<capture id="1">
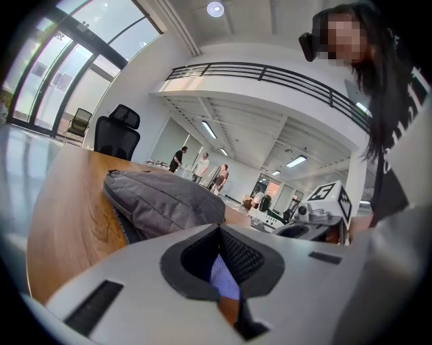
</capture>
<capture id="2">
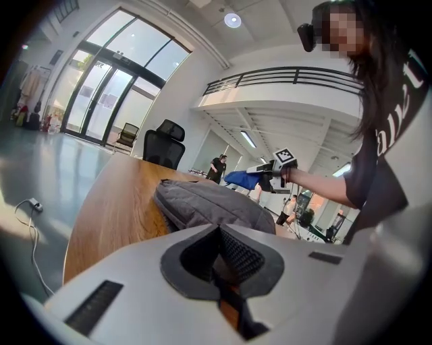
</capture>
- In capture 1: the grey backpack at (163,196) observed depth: 0.21 meters
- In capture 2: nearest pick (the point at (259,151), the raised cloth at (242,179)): the raised cloth at (242,179)
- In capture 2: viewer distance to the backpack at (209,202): 0.24 meters
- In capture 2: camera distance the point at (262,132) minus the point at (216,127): -1.11 meters
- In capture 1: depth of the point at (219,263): 0.23 meters
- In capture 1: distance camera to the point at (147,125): 2.96 meters
